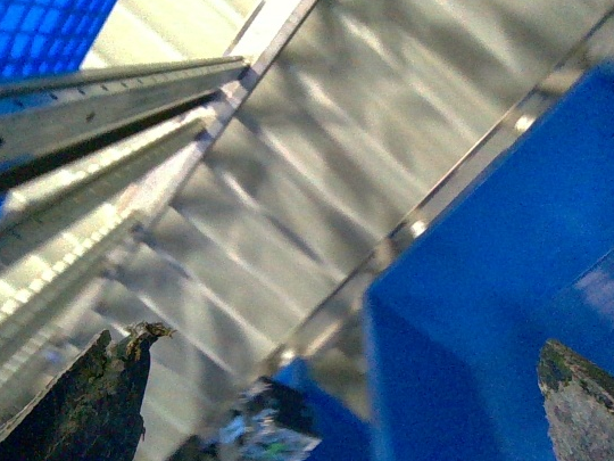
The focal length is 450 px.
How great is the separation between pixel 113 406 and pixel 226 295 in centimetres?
102.7

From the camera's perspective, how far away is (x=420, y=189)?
95.6 centimetres

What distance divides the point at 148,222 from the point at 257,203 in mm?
242

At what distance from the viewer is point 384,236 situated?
39.00 inches

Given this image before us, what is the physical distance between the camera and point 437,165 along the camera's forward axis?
3.081 ft

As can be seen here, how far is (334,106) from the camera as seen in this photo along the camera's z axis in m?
0.94

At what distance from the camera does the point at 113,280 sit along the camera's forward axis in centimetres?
109.7

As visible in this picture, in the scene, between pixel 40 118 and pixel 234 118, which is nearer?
pixel 40 118

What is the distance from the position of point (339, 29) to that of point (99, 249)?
0.63 m

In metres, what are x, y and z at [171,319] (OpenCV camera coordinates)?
(-0.339, 0.222, 1.122)

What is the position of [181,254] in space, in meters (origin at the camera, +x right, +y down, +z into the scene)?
(-0.296, 0.056, 1.065)

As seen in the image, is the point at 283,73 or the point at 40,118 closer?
the point at 40,118

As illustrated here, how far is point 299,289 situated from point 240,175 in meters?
0.29

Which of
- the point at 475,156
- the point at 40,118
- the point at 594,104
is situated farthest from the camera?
the point at 475,156

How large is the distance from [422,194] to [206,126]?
1.525 ft

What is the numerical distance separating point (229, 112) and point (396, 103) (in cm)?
33.5

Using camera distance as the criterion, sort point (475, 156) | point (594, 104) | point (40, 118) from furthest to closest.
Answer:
point (475, 156)
point (594, 104)
point (40, 118)

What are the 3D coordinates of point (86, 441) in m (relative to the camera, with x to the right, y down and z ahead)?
(-0.036, 0.034, 0.072)

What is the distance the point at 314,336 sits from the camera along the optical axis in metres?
1.03

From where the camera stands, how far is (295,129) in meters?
0.96

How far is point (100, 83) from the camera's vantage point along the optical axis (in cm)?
35.5

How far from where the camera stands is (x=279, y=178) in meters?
0.99
